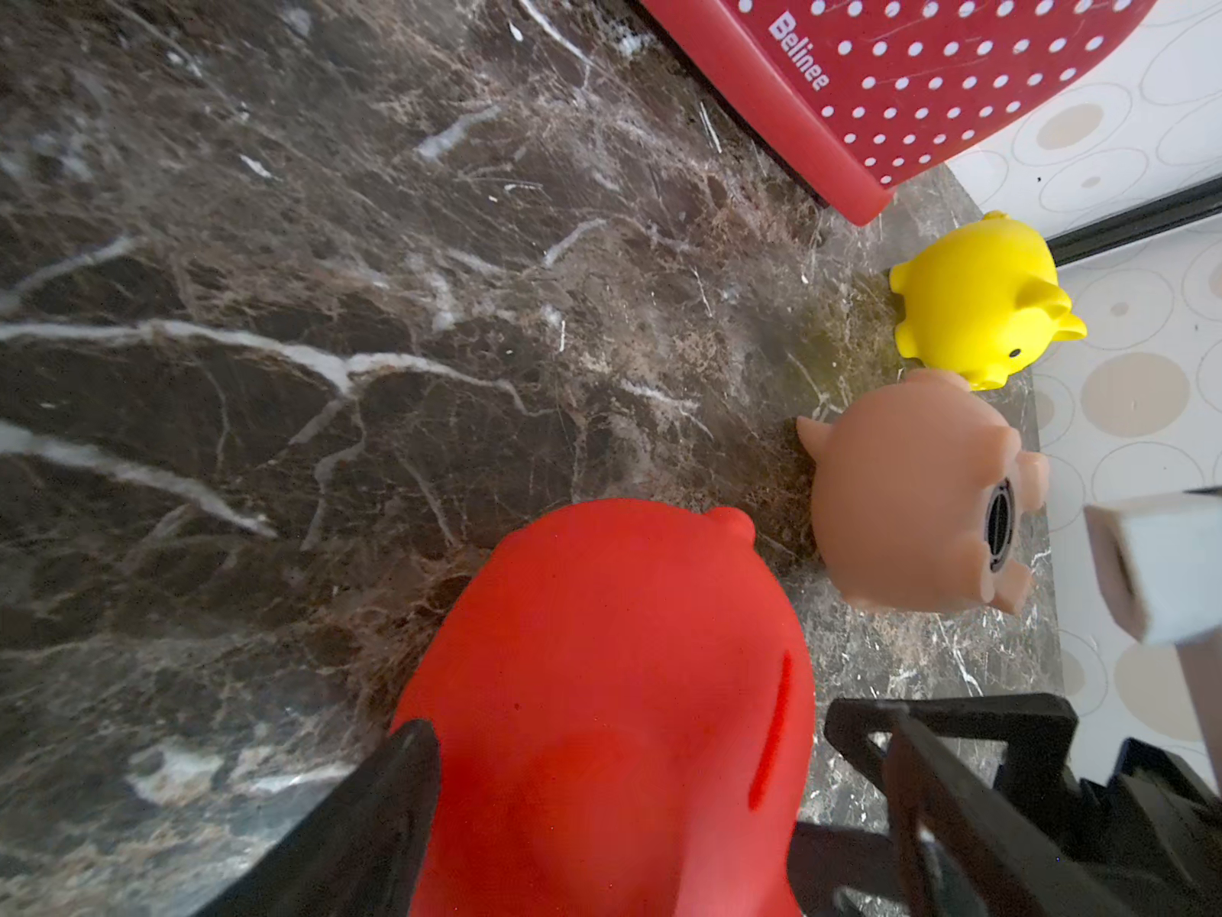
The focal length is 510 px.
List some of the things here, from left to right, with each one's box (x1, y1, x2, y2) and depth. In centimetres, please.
red polka dot container: [644, 0, 1154, 225], 27.8 cm
pink toy pig: [797, 369, 1049, 614], 24.3 cm
yellow toy pig: [890, 212, 1088, 390], 36.5 cm

